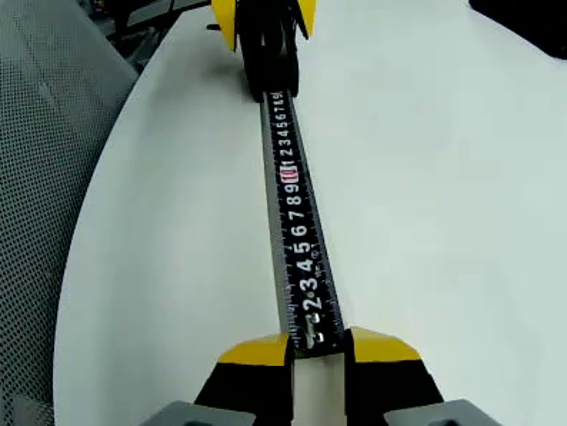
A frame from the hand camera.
How wide is the tape measure at pixel 306,290 where the fingers would close on it (centimetres)? Number only.

2.7

How far from the camera would you say the tape measure at pixel 306,290 is (centimetres)? Number only.

13.1

